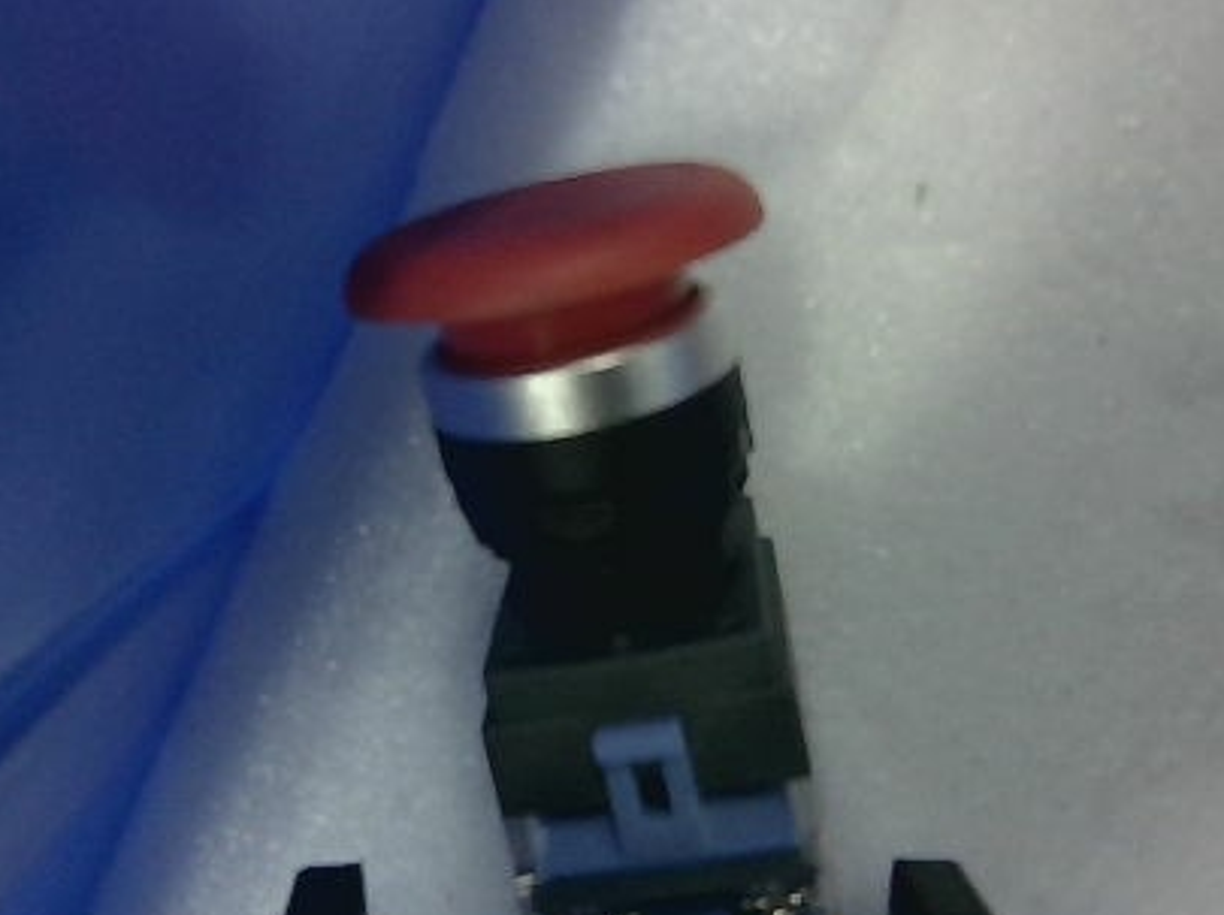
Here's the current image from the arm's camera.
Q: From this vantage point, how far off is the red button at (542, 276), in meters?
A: 0.117 m
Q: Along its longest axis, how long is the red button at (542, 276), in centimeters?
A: 3.6 cm
